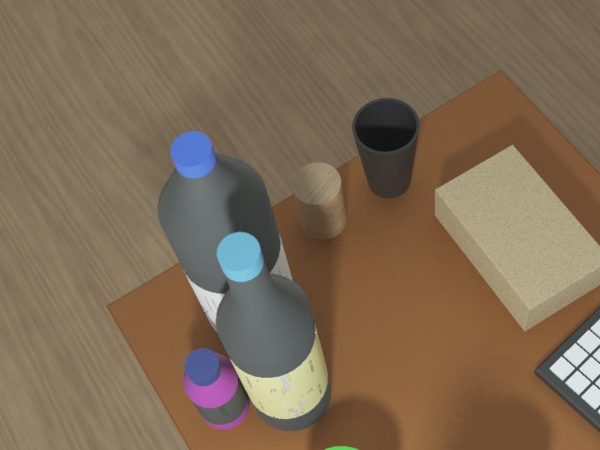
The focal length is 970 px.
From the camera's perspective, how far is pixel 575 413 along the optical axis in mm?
889

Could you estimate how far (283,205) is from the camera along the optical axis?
40.52 inches

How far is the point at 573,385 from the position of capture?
0.884m

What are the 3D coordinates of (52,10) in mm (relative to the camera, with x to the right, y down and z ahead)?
(-530, -460, 2100)

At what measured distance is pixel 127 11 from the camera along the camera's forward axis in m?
2.075

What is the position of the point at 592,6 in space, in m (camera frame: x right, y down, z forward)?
(0.590, -0.441, 1.943)

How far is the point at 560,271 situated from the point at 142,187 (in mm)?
1108

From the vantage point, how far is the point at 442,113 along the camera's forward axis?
1061 mm

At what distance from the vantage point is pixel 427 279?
97.0cm

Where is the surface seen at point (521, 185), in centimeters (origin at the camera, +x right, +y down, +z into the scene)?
(21.7, -3.9, 94.6)

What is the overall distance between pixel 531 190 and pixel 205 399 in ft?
1.217

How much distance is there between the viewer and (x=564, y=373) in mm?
890

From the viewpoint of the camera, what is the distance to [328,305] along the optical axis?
96.9 cm

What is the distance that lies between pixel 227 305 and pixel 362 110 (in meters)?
0.300

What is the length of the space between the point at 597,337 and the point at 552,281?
70 mm

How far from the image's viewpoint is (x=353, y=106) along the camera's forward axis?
1893 mm
